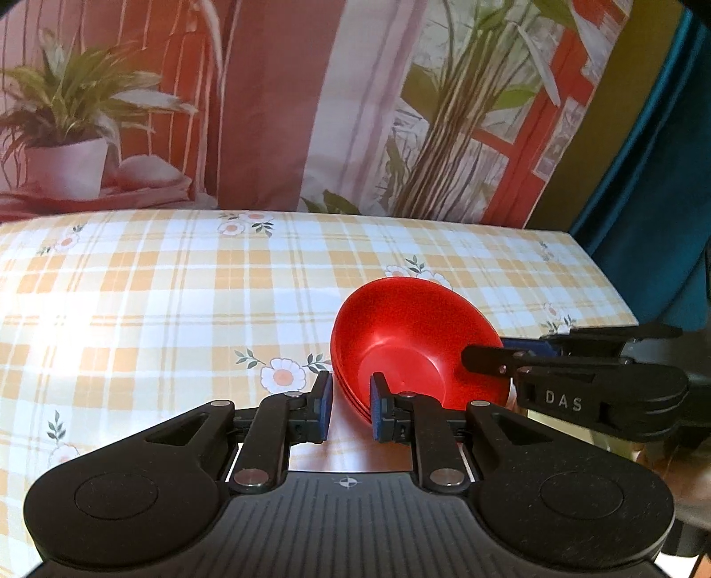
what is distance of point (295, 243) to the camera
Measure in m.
Around 0.305 meters.

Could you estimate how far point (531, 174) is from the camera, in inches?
It's roughly 16.9 inches from the lens.

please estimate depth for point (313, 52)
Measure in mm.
It's 272 millimeters away.

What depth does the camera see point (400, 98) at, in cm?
33.0 centimeters from the camera.

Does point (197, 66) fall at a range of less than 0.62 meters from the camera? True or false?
true

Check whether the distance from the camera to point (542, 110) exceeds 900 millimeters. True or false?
false

